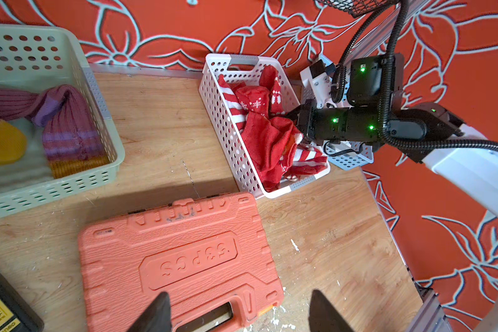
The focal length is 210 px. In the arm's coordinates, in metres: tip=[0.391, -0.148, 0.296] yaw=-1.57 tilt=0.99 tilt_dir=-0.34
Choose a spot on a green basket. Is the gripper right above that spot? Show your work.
Green basket: pixel (32, 195)
Spot straight below the gripper: (156, 292)
Offset right in the picture ≈ -0.162 m
Offset up in the picture ≈ 0.098 m
Picture right, in the arm's axes = (cos(yaw), sin(yaw)) = (cos(-1.57), sin(-1.57)) = (0.001, -1.000)
Picture up, in the arm's axes = (-sin(yaw), cos(yaw)) = (1.000, 0.001)
Move = offset right * picture right + offset up * picture up = -0.162 * (0.001, -1.000) + 0.098 * (1.000, 0.001) = (0.098, 0.162) m
Target = tip + move = (0.391, -0.148) + (0.098, 0.162) = (0.489, 0.014) m
Distance to move = sqrt(0.098^2 + 0.162^2) = 0.189 m
Lined up (within 0.02 m)? 0.189 >= 0.02, so no
